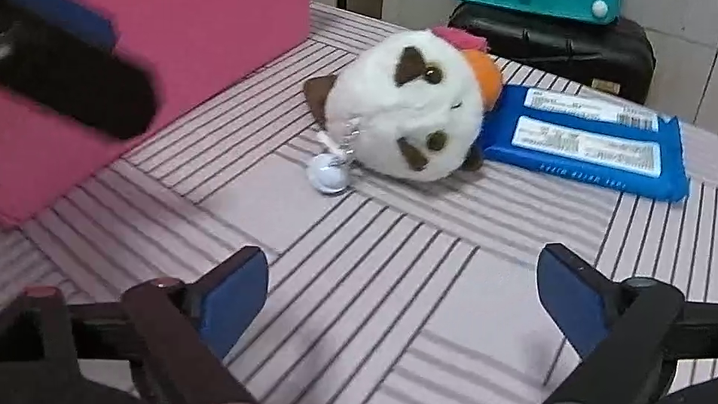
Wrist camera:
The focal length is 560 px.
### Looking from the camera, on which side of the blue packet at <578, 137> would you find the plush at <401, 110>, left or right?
left

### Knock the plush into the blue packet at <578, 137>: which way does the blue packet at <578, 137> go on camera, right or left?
right

